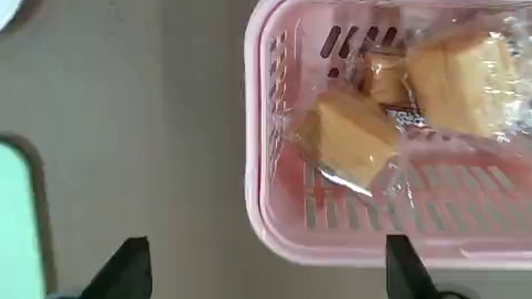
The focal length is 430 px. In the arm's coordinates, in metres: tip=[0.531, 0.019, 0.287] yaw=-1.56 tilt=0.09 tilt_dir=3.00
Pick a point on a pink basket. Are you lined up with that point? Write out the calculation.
Pink basket: pixel (486, 211)
Going straight down, the gripper lands at: (290, 91)
Error right in the image ≈ 0.164 m
Error up in the image ≈ -0.086 m
Image right, in the arm's axes = (cos(yaw), sin(yaw)) = (cos(-1.56), sin(-1.56)) = (0.011, -1.000)
Image up, in the arm's axes = (-sin(yaw), cos(yaw)) = (1.000, 0.011)
Move = error right × image right + error up × image up = 0.164 × (0.011, -1.000) + (-0.086) × (1.000, 0.011) = (-0.084, -0.165) m
Target = tip + move = (0.531, 0.019) + (-0.084, -0.165) = (0.447, -0.146) m
Distance to move = √((-0.084)² + (-0.165)²) = 0.185 m
Lined up (within 0.02 m)? 0.185 ≥ 0.02, so no
